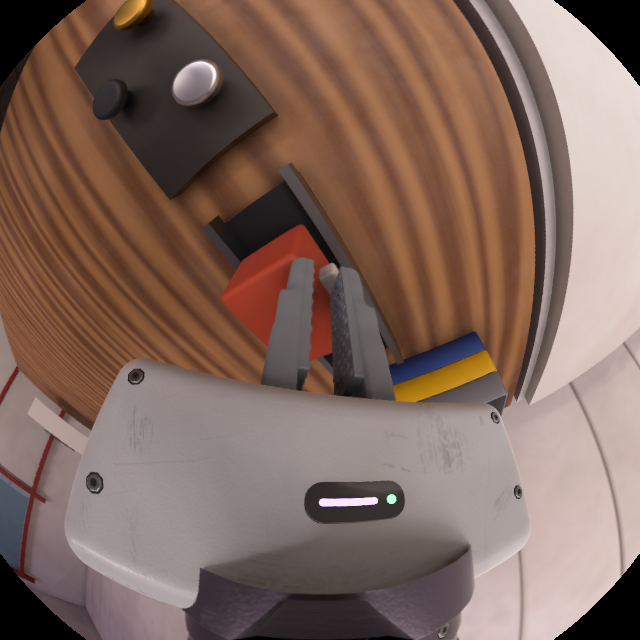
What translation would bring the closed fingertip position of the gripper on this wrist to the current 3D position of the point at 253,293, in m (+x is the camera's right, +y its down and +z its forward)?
(-0.041, 0.017, -0.005)

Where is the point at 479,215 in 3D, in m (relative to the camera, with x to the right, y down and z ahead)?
(0.152, -0.099, 0.176)

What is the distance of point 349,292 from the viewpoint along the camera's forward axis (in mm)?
106

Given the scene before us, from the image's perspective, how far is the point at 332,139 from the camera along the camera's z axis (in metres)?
0.15

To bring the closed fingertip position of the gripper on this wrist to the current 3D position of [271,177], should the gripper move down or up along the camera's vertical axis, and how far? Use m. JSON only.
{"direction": "up", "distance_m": 0.083}

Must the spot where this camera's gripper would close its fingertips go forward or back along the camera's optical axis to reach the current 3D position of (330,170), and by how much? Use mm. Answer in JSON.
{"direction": "forward", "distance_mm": 21}

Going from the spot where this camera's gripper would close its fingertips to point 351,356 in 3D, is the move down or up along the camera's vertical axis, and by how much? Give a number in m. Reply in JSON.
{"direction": "down", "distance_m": 0.045}

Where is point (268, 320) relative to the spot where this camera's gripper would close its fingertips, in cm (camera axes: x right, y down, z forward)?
(-3.5, 3.3, 0.9)

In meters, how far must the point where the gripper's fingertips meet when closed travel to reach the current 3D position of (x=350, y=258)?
0.07

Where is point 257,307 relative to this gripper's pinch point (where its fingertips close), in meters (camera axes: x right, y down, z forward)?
(-0.040, 0.025, 0.002)

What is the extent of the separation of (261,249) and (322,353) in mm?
88

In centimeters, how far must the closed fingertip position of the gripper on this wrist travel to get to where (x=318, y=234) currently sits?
6.7

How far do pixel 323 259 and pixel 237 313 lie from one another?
7.1 centimetres

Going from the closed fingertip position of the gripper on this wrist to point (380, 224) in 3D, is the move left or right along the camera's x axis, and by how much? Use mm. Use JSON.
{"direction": "right", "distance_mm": 51}

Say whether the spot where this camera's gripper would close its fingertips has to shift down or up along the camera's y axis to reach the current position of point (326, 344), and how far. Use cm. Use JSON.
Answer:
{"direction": "down", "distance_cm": 5.0}

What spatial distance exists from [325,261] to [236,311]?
0.240ft

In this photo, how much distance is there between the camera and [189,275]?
229 millimetres

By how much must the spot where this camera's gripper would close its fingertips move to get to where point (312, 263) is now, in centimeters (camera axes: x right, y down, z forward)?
(-0.5, 0.4, -2.4)

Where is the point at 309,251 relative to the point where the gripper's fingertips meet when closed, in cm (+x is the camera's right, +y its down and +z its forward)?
(-0.8, -1.0, 0.3)

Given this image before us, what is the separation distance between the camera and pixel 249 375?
343mm
